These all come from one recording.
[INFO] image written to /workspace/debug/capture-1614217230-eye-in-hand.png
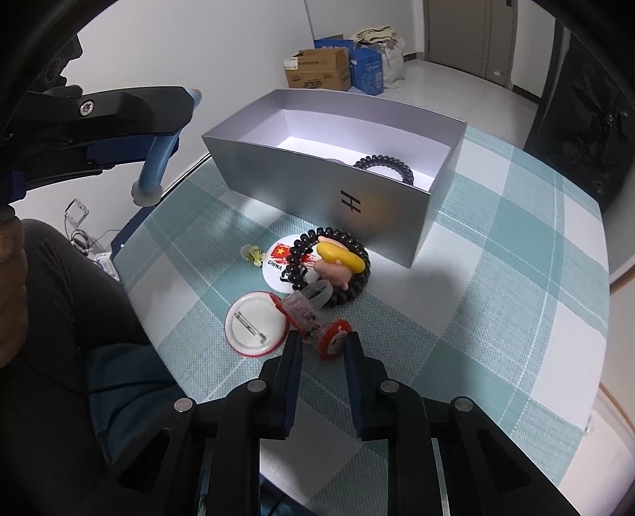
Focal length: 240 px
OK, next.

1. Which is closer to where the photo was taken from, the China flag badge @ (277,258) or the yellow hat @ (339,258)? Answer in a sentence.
In this photo, of the China flag badge @ (277,258) and the yellow hat @ (339,258), the one closer to the camera is the yellow hat.
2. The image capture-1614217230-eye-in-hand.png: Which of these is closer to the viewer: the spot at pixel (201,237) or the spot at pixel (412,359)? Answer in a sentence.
The nearer to the camera, of the spot at pixel (201,237) and the spot at pixel (412,359), is the spot at pixel (412,359).
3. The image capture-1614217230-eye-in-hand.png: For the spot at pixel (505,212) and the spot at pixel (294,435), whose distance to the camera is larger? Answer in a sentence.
From the camera's viewpoint, the farther of the spot at pixel (505,212) and the spot at pixel (294,435) is the spot at pixel (505,212).
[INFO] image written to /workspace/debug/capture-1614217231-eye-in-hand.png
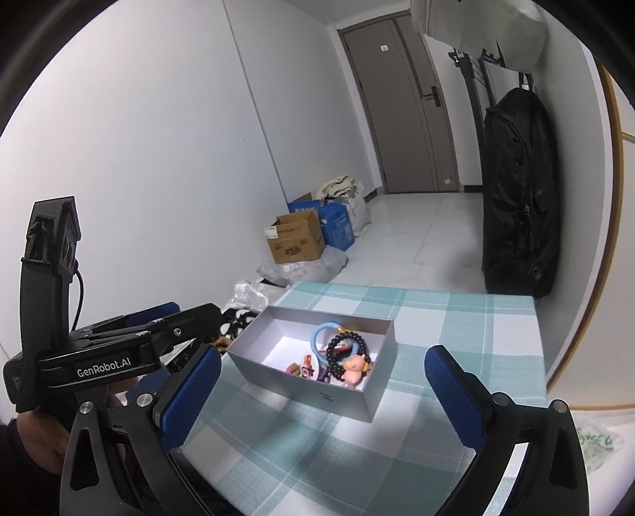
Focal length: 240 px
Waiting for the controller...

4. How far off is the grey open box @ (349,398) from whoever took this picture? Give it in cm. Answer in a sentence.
The grey open box @ (349,398) sits 20.0 centimeters from the camera.
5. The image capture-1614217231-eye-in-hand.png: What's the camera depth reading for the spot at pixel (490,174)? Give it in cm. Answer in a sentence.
The spot at pixel (490,174) has a depth from the camera of 37.5 centimeters.
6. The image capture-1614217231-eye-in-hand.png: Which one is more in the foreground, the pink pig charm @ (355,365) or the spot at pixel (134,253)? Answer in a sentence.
Depth-wise, of the pink pig charm @ (355,365) and the spot at pixel (134,253), the nearer is the pink pig charm @ (355,365).
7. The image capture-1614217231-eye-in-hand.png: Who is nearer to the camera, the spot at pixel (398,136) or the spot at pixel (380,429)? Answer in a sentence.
Looking at the spot at pixel (398,136) and the spot at pixel (380,429), what sits nearer the lens is the spot at pixel (380,429).
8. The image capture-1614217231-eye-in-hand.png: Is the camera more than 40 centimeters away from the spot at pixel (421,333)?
No
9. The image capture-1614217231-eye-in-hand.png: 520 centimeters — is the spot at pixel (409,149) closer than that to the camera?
Yes
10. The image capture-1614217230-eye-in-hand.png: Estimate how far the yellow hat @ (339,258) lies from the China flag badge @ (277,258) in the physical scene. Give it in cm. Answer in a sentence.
Measured point to point, the China flag badge @ (277,258) and the yellow hat @ (339,258) are 4.8 centimeters apart.
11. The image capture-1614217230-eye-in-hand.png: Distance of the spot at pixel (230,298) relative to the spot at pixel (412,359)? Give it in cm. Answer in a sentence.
Taking depth into account, the spot at pixel (412,359) and the spot at pixel (230,298) are 11.9 centimeters apart.
